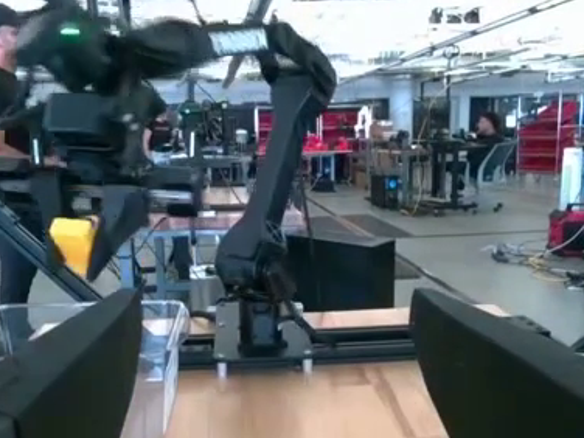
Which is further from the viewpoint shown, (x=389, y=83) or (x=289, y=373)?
(x=389, y=83)

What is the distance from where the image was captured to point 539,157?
18.026ft

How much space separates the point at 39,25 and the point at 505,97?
559.1cm

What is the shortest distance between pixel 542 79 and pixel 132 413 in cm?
571.5

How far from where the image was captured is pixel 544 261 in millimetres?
3969

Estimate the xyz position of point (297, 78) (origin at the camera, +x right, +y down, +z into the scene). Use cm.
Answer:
(0.5, -18.2, 65.6)

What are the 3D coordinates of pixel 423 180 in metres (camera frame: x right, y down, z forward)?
(1.368, -0.404, 5.525)

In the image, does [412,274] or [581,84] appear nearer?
[412,274]

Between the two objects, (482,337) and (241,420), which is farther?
(241,420)

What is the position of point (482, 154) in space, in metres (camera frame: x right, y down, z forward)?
(1.958, -0.672, 5.483)

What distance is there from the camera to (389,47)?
5.050 metres

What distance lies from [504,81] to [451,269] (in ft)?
7.918

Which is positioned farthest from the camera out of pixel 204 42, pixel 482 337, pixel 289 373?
pixel 289 373

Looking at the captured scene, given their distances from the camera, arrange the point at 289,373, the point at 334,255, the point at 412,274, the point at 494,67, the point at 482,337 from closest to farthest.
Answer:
the point at 482,337 < the point at 289,373 < the point at 334,255 < the point at 412,274 < the point at 494,67

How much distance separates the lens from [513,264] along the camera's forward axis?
13.340 feet

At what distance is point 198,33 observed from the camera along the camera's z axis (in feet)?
1.587

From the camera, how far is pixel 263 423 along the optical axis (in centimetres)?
51.1

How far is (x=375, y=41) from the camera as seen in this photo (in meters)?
5.029

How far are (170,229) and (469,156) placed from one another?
4422mm

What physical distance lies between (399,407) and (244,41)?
43.0 cm

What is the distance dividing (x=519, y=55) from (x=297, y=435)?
5.470m

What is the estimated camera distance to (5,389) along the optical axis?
5.8 centimetres

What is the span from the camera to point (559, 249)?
13.278 feet
